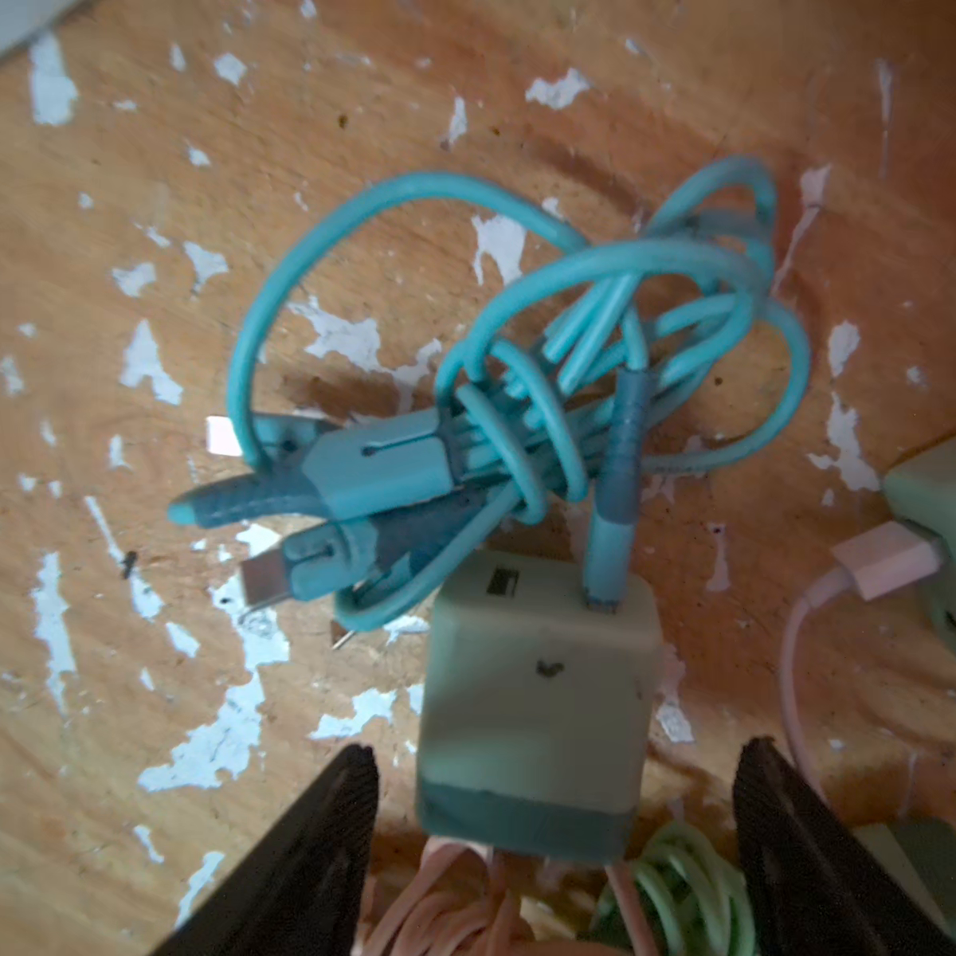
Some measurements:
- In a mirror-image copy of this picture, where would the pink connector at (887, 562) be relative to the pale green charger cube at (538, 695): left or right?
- Left
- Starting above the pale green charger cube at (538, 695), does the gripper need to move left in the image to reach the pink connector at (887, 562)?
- No
